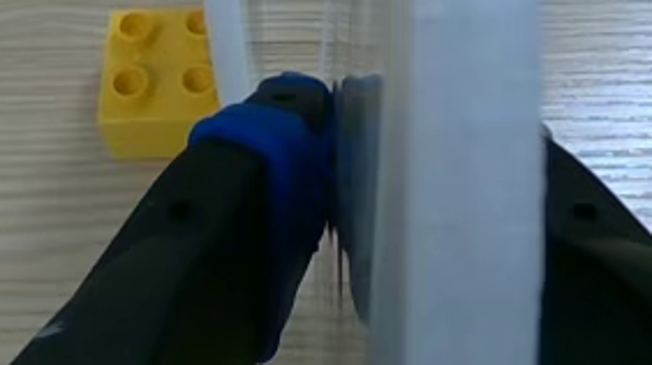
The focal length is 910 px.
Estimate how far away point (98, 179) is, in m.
0.224
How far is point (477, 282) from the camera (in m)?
0.073
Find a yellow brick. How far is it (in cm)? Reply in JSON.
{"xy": [151, 82], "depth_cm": 21.6}
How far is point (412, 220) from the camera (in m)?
0.074
